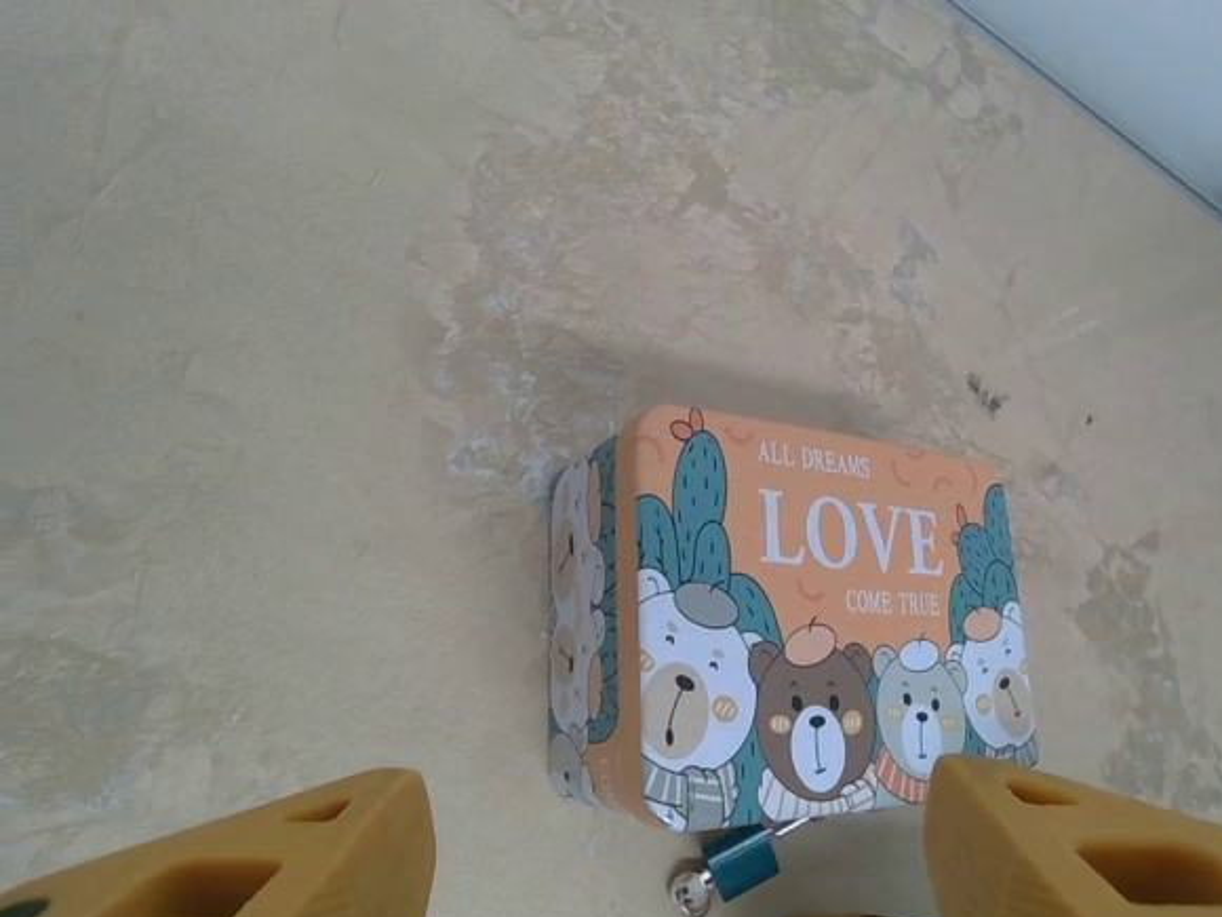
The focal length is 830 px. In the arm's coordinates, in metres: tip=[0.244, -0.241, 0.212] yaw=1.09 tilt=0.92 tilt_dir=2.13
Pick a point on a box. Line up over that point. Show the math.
Box: pixel (789, 622)
Going straight down, the gripper lands at: (331, 777)
Error right in the picture: about 0.121 m
Error up in the picture: about 0.049 m
Picture right, in the arm's axes = (cos(yaw), sin(yaw)) = (cos(1.09), sin(1.09)) = (0.462, 0.887)
Picture up, in the arm's axes = (-sin(yaw), cos(yaw)) = (-0.887, 0.462)
Move = error right * picture right + error up * picture up = 0.121 * (0.462, 0.887) + 0.049 * (-0.887, 0.462) = (0.012, 0.130) m
Target = tip + move = (0.244, -0.241) + (0.012, 0.130) = (0.256, -0.111) m
Length of the move = sqrt(0.012^2 + 0.130^2) = 0.131 m
Lined up before the move (within 0.02 m)? 0.131 >= 0.02, so no
